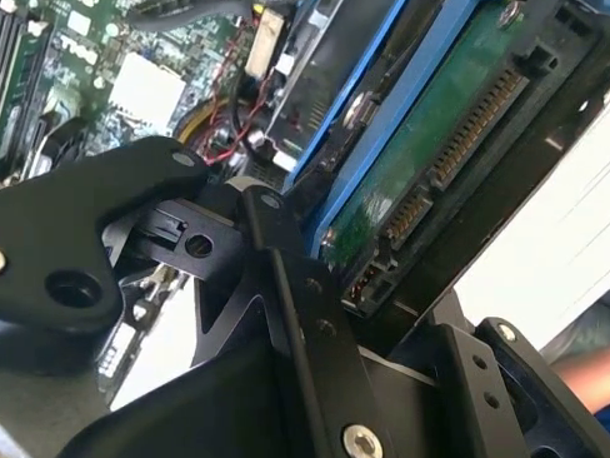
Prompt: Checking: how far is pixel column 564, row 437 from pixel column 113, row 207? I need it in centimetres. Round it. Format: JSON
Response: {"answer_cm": 9}

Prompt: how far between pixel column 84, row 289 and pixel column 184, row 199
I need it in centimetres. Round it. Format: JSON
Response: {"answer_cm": 4}

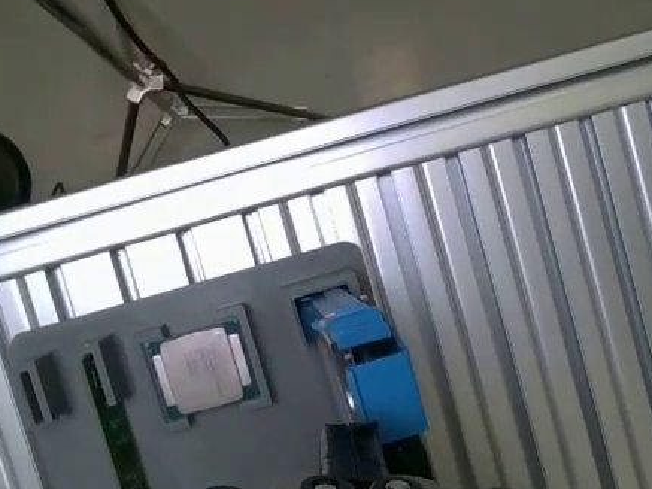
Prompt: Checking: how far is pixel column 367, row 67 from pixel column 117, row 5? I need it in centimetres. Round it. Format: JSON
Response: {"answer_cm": 51}

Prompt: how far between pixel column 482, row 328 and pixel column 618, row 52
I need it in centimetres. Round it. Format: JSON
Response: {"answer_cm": 18}

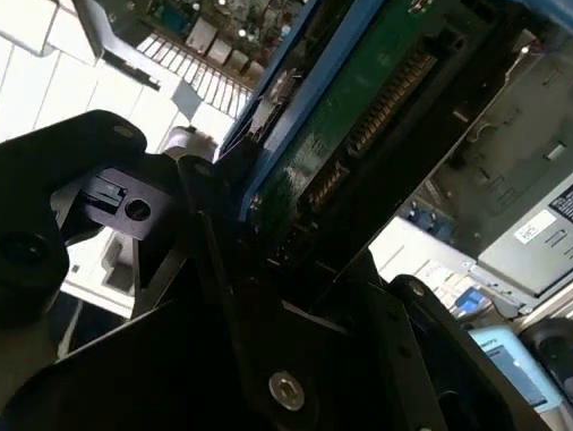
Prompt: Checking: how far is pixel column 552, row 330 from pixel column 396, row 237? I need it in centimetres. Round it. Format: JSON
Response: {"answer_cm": 43}

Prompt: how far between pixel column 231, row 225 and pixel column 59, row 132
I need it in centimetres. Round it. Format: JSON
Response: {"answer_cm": 4}

